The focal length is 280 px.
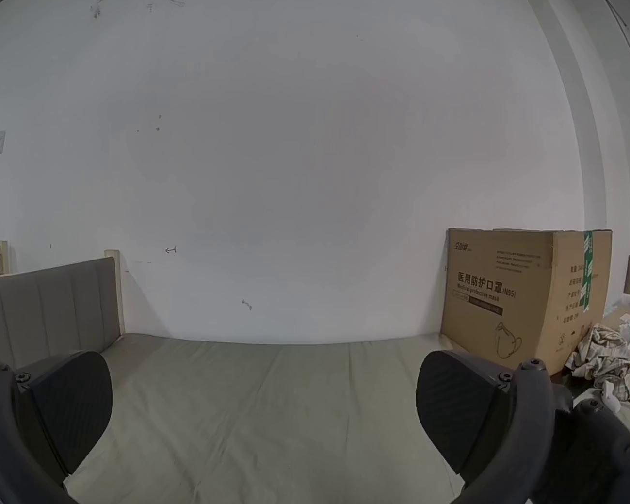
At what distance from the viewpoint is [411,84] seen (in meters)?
1.151

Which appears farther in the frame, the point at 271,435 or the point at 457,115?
the point at 457,115

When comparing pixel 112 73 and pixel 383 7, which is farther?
pixel 383 7

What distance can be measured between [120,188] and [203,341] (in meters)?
0.798

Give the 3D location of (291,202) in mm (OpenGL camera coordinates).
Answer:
(-97, 207, -1128)

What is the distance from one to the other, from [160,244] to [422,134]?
130.8 cm

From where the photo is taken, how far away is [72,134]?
0.924 metres

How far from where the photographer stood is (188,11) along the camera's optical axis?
94.6 cm

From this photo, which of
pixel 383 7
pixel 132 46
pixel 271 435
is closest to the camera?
pixel 271 435

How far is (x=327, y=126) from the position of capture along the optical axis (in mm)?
1116

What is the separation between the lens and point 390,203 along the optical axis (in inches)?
46.90

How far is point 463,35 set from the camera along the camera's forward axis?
116.5cm

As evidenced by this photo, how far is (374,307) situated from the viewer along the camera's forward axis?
1.227 meters

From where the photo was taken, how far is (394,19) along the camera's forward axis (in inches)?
43.42

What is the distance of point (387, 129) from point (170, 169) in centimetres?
99.4

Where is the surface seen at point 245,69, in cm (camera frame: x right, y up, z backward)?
(-28.9, 83.1, -103.4)

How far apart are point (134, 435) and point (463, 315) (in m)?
1.255

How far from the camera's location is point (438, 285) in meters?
1.268

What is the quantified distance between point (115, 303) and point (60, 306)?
369mm

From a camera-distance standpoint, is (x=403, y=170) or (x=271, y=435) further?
(x=403, y=170)

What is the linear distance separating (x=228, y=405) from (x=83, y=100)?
1.554 metres

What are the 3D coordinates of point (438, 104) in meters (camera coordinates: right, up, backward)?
(0.653, 0.707, -1.179)

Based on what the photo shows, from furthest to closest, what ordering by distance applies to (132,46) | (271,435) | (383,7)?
(383,7) → (132,46) → (271,435)
